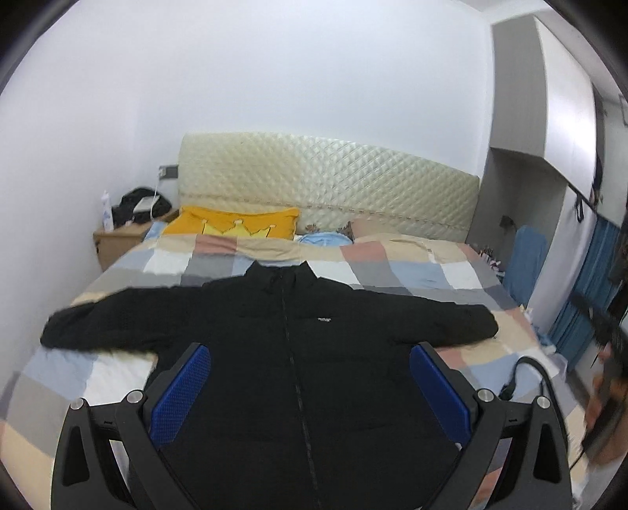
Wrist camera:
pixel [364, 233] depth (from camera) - 112.4 centimetres
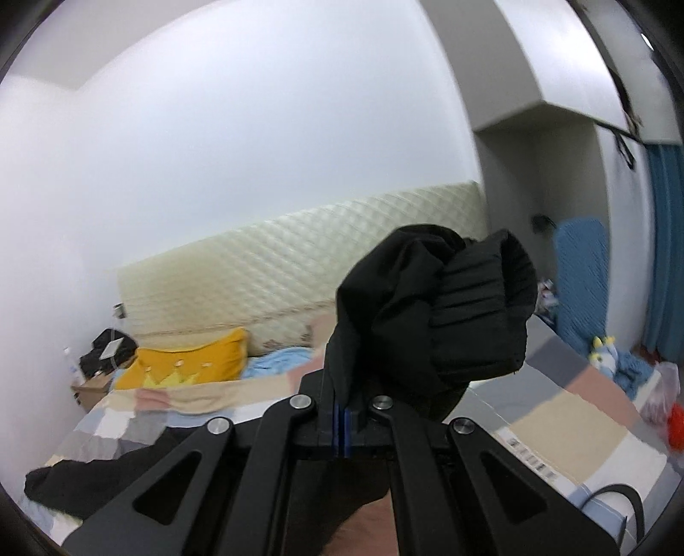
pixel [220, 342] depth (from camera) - 92.3 centimetres
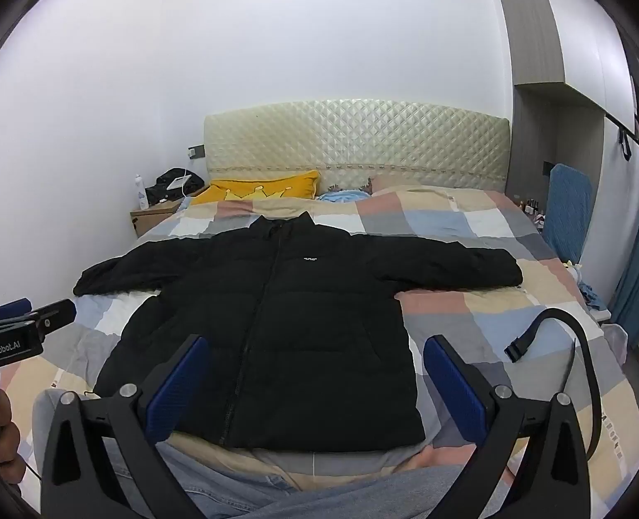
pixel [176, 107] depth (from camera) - 127.6 centimetres
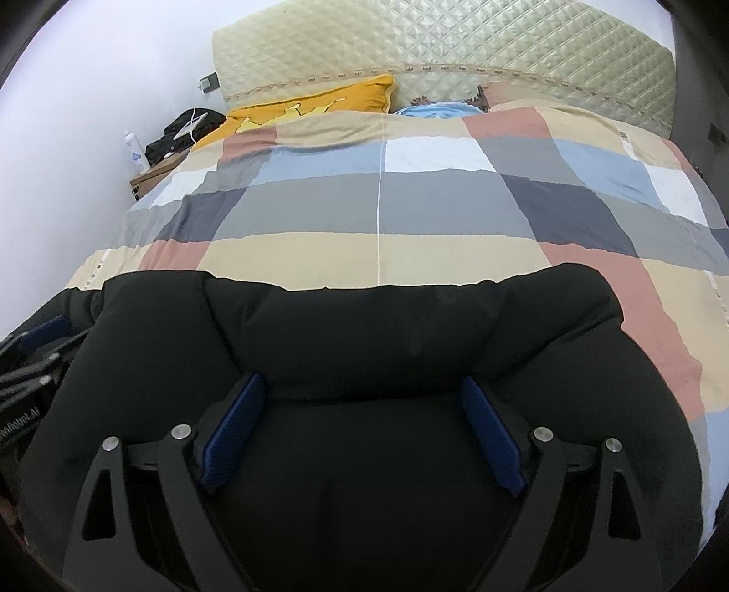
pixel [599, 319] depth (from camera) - 9.3 centimetres
